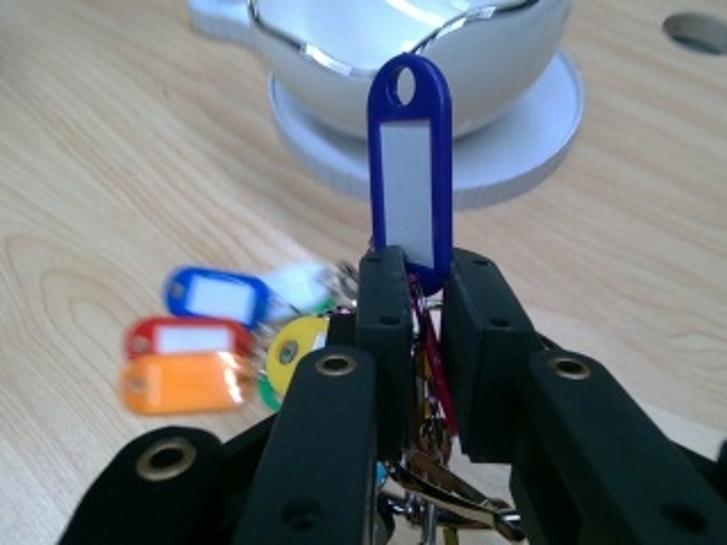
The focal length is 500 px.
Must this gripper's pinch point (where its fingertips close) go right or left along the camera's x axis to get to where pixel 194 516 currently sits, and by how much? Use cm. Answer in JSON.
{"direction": "left", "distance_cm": 3.1}

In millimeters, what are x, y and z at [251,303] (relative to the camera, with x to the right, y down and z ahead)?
(-42, 12, 190)

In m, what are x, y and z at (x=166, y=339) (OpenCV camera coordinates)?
(-0.072, 0.025, 0.185)

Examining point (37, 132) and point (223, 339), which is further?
point (37, 132)

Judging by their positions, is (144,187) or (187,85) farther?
(187,85)

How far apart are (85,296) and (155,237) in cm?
3.8

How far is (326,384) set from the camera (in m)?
0.068

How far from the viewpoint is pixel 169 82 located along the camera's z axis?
0.288m

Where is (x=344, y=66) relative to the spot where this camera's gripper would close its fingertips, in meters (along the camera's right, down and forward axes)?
(-0.020, -0.083, 0.071)

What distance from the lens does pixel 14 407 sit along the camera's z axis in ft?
0.605

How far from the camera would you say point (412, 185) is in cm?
11.3

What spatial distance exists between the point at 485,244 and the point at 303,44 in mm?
112

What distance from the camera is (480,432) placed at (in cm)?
8.2

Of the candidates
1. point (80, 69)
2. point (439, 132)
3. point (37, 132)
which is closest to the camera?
point (439, 132)

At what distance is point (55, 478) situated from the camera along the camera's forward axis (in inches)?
6.72

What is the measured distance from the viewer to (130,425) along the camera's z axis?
18.0 cm

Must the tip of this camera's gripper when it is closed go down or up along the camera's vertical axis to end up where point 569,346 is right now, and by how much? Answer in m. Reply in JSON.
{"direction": "down", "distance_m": 0.023}

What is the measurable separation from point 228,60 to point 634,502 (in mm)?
312

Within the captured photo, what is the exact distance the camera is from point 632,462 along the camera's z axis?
0.053 meters

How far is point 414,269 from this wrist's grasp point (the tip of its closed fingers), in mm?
10

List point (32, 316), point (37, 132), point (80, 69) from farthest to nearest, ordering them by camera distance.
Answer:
point (80, 69) → point (37, 132) → point (32, 316)

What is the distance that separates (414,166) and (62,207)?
0.198m

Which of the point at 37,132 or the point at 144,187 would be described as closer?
the point at 144,187

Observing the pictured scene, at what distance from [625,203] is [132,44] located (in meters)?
0.299

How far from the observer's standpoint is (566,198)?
236mm

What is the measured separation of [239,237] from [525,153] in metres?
0.140

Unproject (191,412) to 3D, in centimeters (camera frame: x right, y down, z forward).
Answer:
(-6.1, 5.0, 17.9)
